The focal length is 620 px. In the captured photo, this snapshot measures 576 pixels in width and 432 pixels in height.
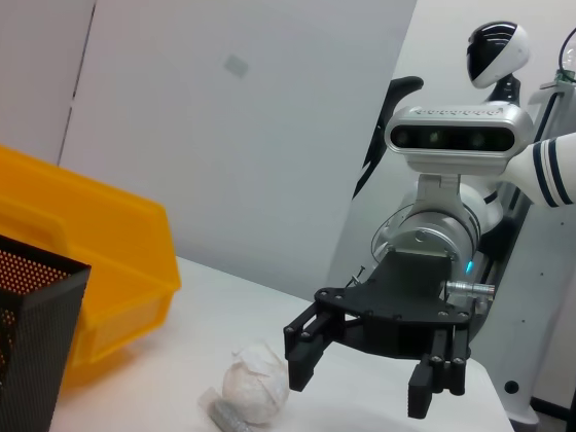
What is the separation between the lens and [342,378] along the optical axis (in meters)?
0.595

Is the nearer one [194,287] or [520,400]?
[194,287]

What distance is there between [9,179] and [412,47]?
2047 millimetres

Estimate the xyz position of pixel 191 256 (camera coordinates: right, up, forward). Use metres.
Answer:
(-0.133, -0.056, 0.864)

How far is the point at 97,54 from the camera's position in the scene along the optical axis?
2.702 feet

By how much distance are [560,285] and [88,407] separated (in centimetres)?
187.7

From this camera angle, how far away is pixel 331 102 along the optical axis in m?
0.831

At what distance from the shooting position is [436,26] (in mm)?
2360

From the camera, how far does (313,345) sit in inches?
15.43

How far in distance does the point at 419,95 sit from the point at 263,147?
5.537 feet

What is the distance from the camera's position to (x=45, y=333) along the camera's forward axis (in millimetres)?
331

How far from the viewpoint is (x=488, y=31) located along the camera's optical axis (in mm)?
1990

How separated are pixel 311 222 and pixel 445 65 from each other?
171.9 cm

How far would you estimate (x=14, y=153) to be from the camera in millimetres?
556

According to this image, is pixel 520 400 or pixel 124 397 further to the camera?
pixel 520 400

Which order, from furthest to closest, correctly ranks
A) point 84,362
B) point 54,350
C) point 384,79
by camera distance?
point 384,79, point 84,362, point 54,350

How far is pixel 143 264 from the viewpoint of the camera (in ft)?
1.733

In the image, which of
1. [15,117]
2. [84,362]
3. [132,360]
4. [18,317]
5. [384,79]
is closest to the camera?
[18,317]

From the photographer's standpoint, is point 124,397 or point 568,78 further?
point 568,78

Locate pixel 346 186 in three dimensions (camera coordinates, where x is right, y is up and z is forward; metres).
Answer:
(0.079, 0.040, 0.852)

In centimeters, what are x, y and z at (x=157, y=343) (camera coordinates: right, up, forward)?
(-11.5, -11.2, 55.1)

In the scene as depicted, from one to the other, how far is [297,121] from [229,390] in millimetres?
465

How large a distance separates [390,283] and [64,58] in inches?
21.61
